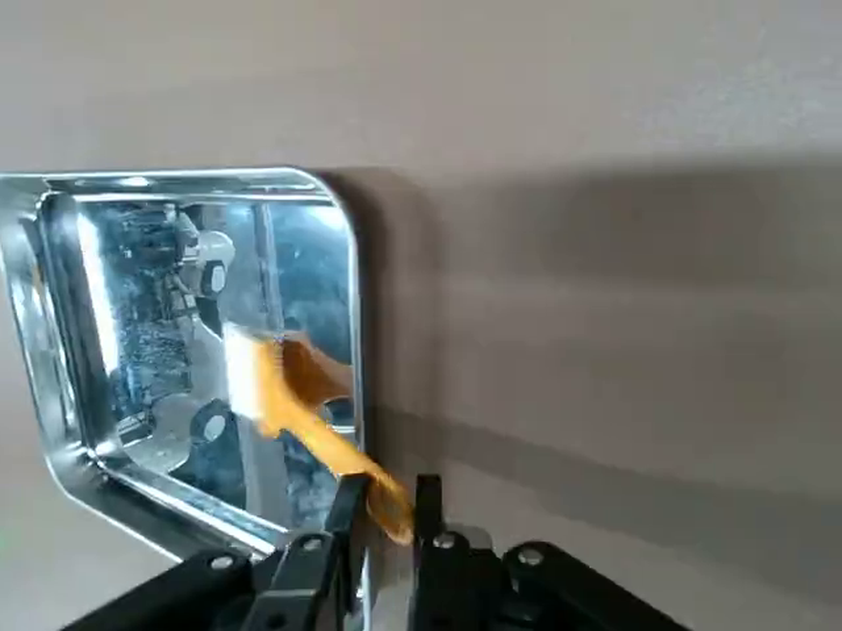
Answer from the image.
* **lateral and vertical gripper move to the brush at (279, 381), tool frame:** 4.9 cm to the left and 2.3 cm up
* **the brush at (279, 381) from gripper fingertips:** 7.4 cm
